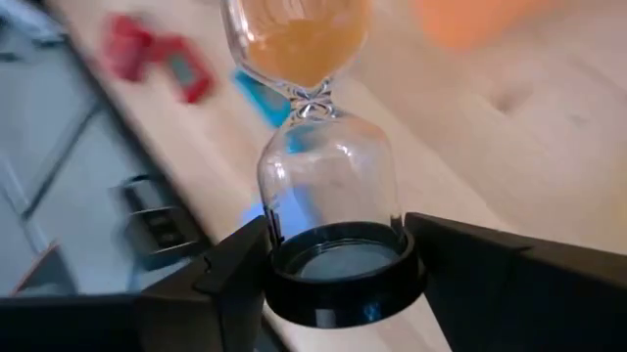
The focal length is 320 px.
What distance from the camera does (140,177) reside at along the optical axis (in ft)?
1.073

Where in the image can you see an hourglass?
(318,176)

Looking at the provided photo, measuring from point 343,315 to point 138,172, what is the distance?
32.0cm

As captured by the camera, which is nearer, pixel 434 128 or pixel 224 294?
pixel 224 294

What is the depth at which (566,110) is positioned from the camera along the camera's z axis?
0.185 metres

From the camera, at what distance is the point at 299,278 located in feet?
0.257

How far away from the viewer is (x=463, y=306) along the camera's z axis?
0.239 feet

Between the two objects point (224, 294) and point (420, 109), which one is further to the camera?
point (420, 109)

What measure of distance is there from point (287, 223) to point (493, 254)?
0.052 m

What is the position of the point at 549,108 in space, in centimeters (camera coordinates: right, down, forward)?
(14.2, -4.0, 18.9)

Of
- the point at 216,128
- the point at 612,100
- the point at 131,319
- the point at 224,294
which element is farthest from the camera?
the point at 216,128

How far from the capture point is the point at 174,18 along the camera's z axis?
0.318 meters

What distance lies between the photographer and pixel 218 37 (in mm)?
294

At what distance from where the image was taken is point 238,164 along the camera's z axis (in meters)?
0.283

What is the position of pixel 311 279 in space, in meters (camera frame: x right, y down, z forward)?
(0.000, 0.025, 0.078)

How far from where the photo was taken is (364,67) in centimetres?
23.6
